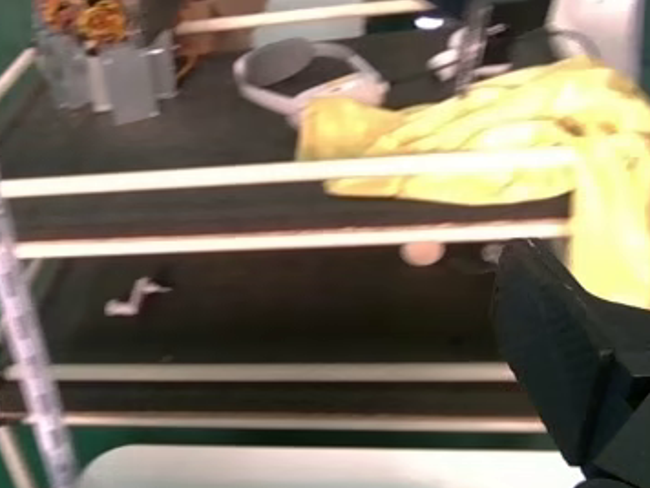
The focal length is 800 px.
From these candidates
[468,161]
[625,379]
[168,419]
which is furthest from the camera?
[168,419]

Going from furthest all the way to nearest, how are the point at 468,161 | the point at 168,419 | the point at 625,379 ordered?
the point at 168,419
the point at 468,161
the point at 625,379

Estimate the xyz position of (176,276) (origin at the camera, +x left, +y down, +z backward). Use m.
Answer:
(0.329, 0.072, -1.718)

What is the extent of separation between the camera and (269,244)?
119.9 cm

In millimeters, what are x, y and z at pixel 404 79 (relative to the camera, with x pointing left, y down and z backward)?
(-137, -299, -1478)

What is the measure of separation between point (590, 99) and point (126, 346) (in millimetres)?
924

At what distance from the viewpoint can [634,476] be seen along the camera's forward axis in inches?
3.84

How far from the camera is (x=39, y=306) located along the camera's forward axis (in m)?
1.632

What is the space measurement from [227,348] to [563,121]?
73.0 centimetres

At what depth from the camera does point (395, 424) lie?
1.384 metres

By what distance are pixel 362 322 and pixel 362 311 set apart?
1.37 inches

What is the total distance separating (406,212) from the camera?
1.177m

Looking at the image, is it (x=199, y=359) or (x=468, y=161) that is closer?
(x=468, y=161)

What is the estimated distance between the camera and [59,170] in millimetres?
1364

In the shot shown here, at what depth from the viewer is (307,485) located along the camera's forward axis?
0.777 meters

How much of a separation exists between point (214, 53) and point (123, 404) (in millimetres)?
770

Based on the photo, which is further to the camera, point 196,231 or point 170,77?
point 170,77

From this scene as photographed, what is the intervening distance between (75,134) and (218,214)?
44.6 cm

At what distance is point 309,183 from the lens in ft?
4.028

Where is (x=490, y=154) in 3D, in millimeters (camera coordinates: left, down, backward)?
(-219, -123, -1134)

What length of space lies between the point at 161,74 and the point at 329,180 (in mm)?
514

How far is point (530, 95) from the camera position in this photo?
1.195 m
